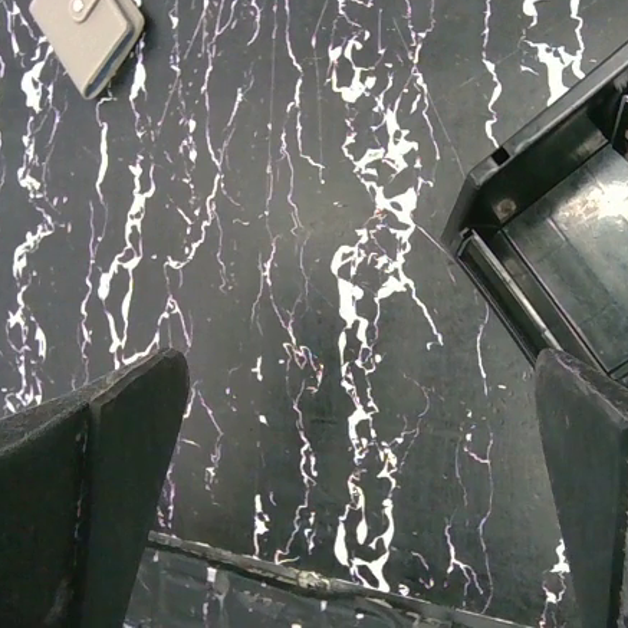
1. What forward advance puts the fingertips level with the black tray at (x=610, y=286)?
130mm in the pointing direction.
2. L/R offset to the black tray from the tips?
About 127mm to the right, I think.
